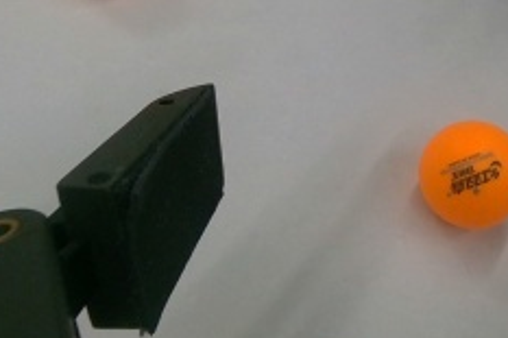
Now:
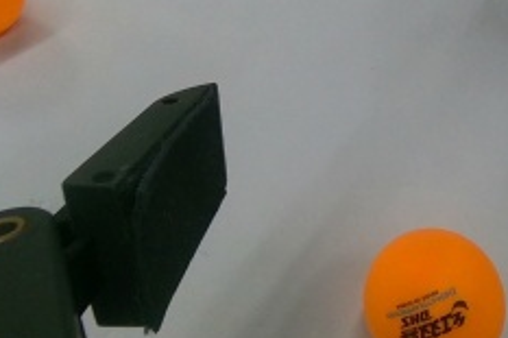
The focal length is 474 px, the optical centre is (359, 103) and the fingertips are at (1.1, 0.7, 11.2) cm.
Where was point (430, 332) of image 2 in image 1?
[473, 182]
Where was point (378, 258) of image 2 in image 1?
[429, 143]
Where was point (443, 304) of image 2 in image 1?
[484, 162]
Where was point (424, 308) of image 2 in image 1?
[469, 165]
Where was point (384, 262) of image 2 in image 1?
[435, 143]
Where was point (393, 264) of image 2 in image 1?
[445, 140]
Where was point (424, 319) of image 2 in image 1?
[469, 172]
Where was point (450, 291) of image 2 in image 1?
[488, 154]
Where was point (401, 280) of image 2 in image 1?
[450, 151]
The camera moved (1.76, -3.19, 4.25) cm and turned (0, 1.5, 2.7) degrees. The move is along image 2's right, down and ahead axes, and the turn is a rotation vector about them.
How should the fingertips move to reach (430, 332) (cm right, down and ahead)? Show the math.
Same point in image 1: (473, 182)
Lens distortion: small
Corrected for the turn = (473, 182) rotated by (0, -1.5, -2.7) degrees = (464, 176)
Shift in y = 176 − 332 = -156 px
Pixels from centre = 176 − 103 = 73 px
Depth = (focal length × move down − pixels from centre × move ahead) / shift = (474 × (-3.19) − 73 × 4.25) / (-156) = (-1512.06 − 310.25) / (-156) = -1822.31 / (-156) = 11.7 cm
Right of the camera = (x − centre x) × depth / focal length = (430 − 359) × 11.7 / 474 = 1.8 cm
Down from the camera = (y − centre y) × depth / focal length = (332 − 103) × 11.7 / 474 = 5.7 cm
Offset = (right, down, depth) − fingertips = (1.8, 5.7, 11.7) − (1.1, 0.7, 11.2) = (0.7, 5.0, 0.5) cm
Between the fingers? no
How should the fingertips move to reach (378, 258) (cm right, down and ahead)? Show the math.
Same point in image 1: (429, 143)
Lens distortion: small
Corrected for the turn = (429, 143) rotated by (0, -1.5, -2.7) degrees = (418, 140)
Shift in y = 140 − 258 = -118 px
Pixels from centre = 140 − 103 = 37 px
Depth = (focal length × move down − pixels from centre × move ahead) / shift = (474 × (-3.19) − 37 × 4.25) / (-118) = (-1512.06 − 157.25) / (-118) = -1669.31 / (-118) = 14.1 cm
Right of the camera = (x − centre x) × depth / focal length = (378 − 359) × 14.1 / 474 = 0.6 cm
Down from the camera = (y − centre y) × depth / focal length = (258 − 103) × 14.1 / 474 = 4.6 cm
Offset = (right, down, depth) − fingertips = (0.6, 4.6, 14.1) − (1.1, 0.7, 11.2) = (-0.5, 3.9, 2.9) cm
Between the fingers? no
